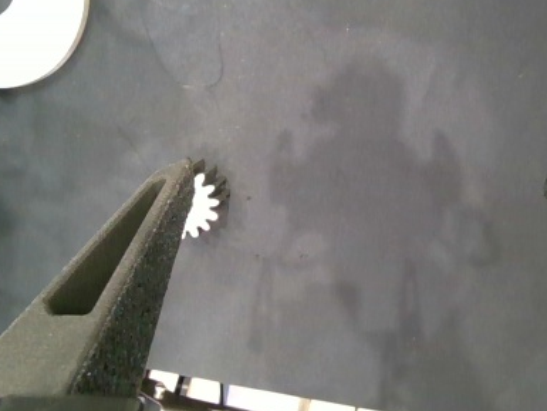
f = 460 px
Is the surface at column 81, row 296 more in the foreground than the surface at column 318, row 127? Return a boolean.
true
Estimate how far from the lens the surface at column 301, row 287 is.
~349 mm
Now determine: the surface at column 161, row 330 or the surface at column 296, row 53, which is farther from the camera?
the surface at column 161, row 330
Q: distance between the surface at column 296, row 53 and the surface at column 246, row 33?
~35 mm
